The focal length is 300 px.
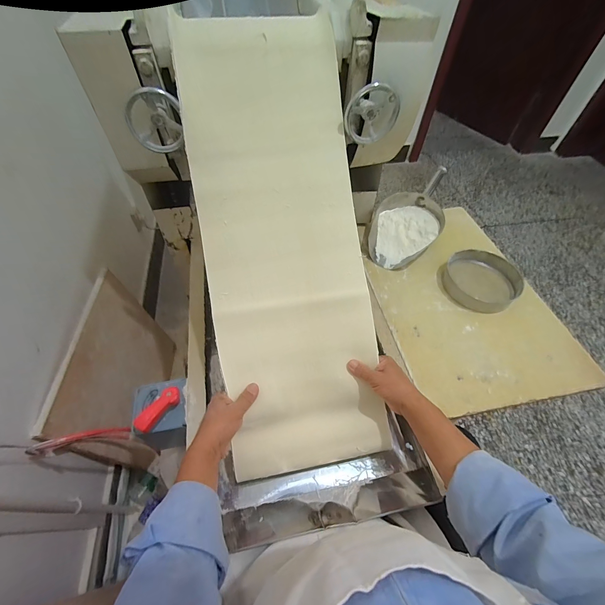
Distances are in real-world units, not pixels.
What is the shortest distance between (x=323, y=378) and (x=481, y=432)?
0.92 metres

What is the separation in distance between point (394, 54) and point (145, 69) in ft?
1.28

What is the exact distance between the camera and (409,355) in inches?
24.79

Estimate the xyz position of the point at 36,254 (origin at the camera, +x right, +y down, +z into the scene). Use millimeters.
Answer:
(-653, -118, 738)

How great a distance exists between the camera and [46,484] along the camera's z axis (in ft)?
2.09

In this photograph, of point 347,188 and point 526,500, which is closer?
point 526,500

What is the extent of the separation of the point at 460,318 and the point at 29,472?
3.185 feet

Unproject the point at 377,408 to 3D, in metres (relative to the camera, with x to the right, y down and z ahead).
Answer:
(0.131, 0.186, 0.530)

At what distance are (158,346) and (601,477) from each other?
1.61 metres

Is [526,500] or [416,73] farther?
[416,73]

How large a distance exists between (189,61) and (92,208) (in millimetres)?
774

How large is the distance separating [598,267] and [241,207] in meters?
2.03

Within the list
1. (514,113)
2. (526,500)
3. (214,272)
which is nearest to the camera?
(526,500)

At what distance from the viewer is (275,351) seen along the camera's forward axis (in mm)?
511

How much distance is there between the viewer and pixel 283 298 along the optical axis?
1.706 feet

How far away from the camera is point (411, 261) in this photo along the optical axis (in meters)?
0.78

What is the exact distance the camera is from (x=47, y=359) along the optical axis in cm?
67.9

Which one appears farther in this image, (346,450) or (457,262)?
(457,262)

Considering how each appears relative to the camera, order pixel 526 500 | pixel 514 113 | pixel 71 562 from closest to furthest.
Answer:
pixel 526 500 → pixel 71 562 → pixel 514 113

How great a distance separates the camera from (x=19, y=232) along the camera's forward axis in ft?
2.35

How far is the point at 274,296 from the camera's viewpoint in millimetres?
518

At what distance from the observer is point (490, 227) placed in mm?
1824

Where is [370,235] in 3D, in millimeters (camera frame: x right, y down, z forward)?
(181, -177, 807)
